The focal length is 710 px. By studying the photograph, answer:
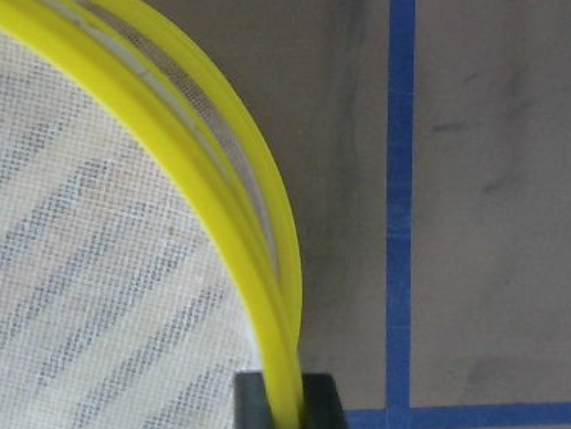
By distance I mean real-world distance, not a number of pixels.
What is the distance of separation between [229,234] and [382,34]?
161 millimetres

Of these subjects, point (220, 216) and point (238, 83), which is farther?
point (238, 83)

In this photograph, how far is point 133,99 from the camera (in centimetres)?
12.5

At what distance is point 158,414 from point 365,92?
15.1 centimetres

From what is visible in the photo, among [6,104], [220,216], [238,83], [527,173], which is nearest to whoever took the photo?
[220,216]

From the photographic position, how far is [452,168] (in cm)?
28.2

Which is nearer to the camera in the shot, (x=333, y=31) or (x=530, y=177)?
(x=333, y=31)

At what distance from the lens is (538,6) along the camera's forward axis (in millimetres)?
273

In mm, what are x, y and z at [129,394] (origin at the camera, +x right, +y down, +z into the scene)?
(-38, 43, 171)

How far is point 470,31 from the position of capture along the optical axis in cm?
27.2

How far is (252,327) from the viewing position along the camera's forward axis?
5.43 inches

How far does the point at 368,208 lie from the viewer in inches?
11.08

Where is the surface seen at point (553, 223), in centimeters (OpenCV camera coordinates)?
(10.7, 0.3, 29.1)

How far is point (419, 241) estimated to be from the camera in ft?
0.940

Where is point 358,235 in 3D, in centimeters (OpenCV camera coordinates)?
(2.8, 0.8, 28.3)

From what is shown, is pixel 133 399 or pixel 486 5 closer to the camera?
pixel 133 399

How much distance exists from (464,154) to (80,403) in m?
0.177

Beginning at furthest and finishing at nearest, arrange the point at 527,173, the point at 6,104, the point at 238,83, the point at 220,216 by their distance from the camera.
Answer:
1. the point at 527,173
2. the point at 238,83
3. the point at 6,104
4. the point at 220,216

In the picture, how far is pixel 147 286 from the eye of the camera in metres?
0.164

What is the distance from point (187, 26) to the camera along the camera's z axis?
259 mm

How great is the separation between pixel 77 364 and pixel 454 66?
0.593 ft

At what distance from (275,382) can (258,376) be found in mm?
21

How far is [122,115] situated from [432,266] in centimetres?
19.0
